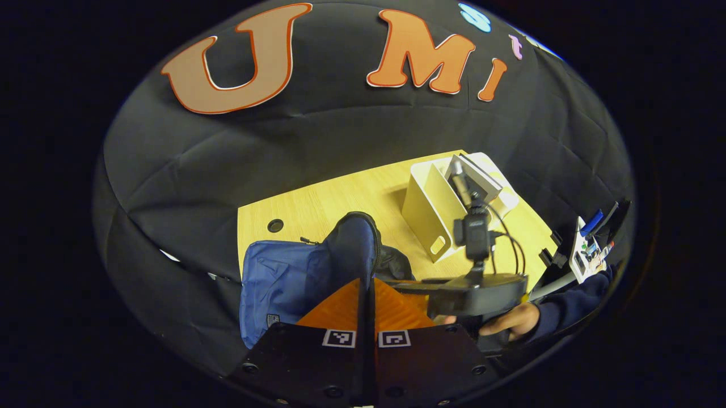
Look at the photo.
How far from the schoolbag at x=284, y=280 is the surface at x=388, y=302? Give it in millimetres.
315 mm
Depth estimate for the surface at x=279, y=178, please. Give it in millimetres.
560 mm
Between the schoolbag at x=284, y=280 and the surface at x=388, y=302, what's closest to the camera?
the surface at x=388, y=302
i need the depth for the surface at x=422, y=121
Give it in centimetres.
55.5 cm
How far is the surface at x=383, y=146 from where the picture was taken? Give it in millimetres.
613 mm
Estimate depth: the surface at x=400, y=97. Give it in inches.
16.8 in
